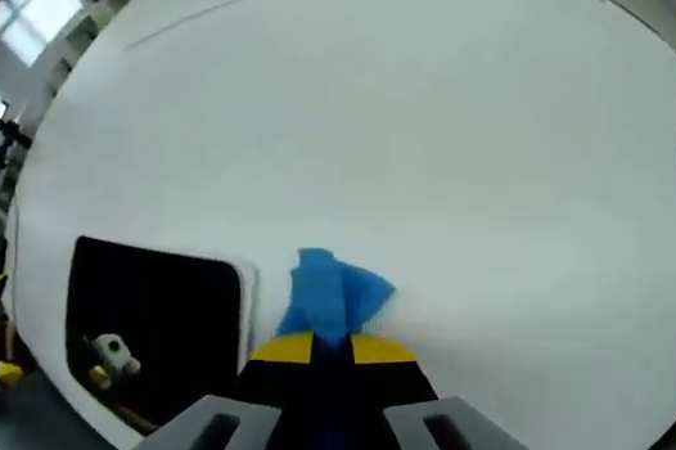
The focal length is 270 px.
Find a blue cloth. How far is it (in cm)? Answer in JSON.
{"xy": [336, 295], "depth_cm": 10.9}
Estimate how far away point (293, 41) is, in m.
0.230
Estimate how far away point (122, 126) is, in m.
0.256
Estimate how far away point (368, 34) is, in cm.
21.3
